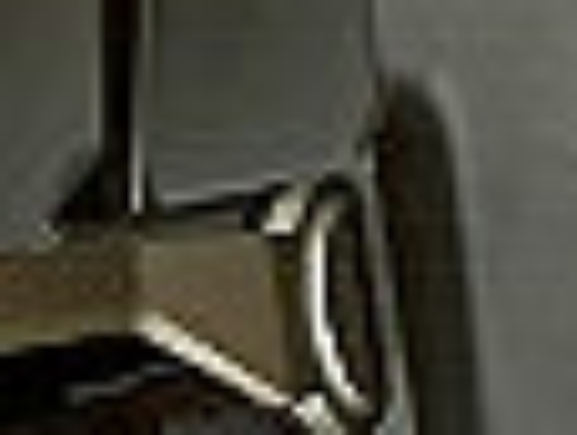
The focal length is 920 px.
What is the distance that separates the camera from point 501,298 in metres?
0.432

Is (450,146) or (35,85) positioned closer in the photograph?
(450,146)

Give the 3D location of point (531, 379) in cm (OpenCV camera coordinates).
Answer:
(11.4, 7.6, 42.1)

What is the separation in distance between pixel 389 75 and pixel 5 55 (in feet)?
0.967

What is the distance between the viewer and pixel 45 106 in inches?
24.08

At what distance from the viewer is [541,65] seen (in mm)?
439

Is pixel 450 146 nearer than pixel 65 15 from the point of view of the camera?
Yes

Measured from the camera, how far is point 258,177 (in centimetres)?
54.9

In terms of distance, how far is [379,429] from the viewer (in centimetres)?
44.1

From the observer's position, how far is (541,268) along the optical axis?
0.425 metres

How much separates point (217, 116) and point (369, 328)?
0.674 ft

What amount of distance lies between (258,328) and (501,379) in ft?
0.412

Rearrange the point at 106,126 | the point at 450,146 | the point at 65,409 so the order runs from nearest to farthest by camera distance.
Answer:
the point at 65,409 < the point at 450,146 < the point at 106,126

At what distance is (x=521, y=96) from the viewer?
17.40 inches

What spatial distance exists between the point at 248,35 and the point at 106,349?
10.73 inches

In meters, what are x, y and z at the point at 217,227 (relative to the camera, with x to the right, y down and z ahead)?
(-0.032, 0.004, 0.427)

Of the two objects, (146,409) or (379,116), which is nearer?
(146,409)

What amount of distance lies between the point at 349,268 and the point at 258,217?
0.048m

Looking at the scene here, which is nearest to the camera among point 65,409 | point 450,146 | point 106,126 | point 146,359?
point 65,409

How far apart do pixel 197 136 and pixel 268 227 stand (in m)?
0.192

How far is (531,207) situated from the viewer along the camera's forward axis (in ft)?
1.417

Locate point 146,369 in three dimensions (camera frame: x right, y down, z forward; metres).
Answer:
(-0.058, 0.063, 0.390)

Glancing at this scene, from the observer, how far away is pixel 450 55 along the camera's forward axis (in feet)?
1.514
